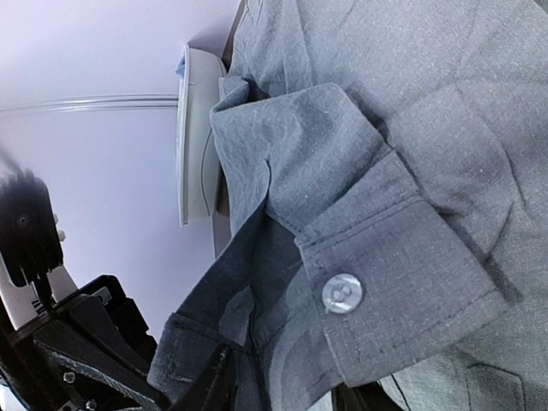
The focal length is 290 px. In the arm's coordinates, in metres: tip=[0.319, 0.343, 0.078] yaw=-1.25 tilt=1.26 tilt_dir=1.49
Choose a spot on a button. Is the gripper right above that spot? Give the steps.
Button: pixel (342, 294)
Where the gripper would land: (402, 327)
Offset right in the picture ~ 0.013 m (as if seen from straight overhead; perspective puts the point's pixel left of the landing spot)
Offset up in the picture ~ 0.027 m
Picture right, in the arm's axes = (cos(yaw), sin(yaw)) = (cos(-1.25), sin(-1.25)) = (0.315, -0.949)
Picture up, in the arm's axes = (-sin(yaw), cos(yaw)) = (0.949, 0.315)
Move = offset right * picture right + offset up * picture up = 0.013 * (0.315, -0.949) + 0.027 * (0.949, 0.315) = (0.030, -0.004) m
Goal = tip + move = (0.319, 0.343) + (0.030, -0.004) = (0.349, 0.339) m
Distance to move = sqrt(0.030**2 + (-0.004)**2) = 0.030 m
Lined up (within 0.02 m)? 0.030 >= 0.02, so no
